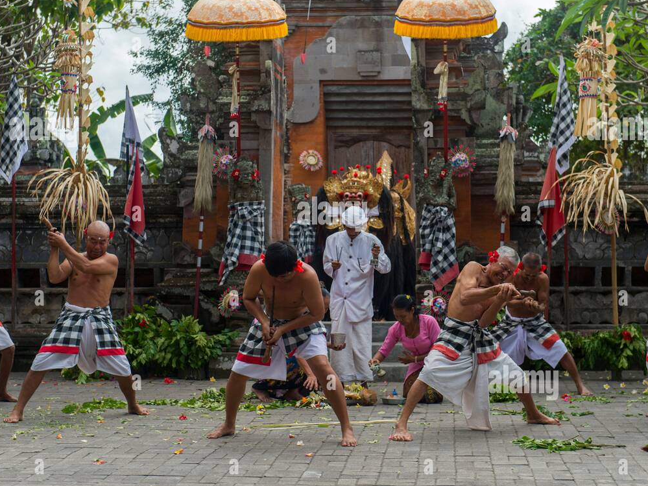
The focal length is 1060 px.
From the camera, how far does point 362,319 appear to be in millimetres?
12378

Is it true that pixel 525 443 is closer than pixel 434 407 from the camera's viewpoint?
Yes

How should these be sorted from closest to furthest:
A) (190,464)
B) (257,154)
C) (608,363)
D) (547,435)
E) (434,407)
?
(190,464) → (547,435) → (434,407) → (608,363) → (257,154)

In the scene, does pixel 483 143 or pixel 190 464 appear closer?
pixel 190 464

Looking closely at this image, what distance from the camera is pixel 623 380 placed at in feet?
43.4

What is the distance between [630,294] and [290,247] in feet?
23.9

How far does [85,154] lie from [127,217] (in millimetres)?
980

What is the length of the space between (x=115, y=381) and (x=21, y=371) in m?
1.86

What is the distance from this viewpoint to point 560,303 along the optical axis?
14350 millimetres

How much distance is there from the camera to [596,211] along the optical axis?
1369 cm

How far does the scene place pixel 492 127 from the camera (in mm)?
15680

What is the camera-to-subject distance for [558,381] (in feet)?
42.1

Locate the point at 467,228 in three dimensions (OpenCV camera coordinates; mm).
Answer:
(1982, -206, 14689)

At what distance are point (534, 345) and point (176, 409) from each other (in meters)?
3.77

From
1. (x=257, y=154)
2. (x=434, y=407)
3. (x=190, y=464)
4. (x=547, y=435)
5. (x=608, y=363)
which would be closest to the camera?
(x=190, y=464)

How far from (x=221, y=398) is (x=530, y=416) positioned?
3.49 meters

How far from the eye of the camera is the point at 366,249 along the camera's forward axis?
1264cm

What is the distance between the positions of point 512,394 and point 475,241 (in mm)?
3860

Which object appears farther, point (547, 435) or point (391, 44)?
point (391, 44)

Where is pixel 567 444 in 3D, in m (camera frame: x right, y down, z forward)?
(1.87, 1.54, 8.15)

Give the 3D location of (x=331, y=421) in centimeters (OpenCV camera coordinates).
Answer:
(7, 165, 986)

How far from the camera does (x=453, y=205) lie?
13.7 m

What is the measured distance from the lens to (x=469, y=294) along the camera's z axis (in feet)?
28.9
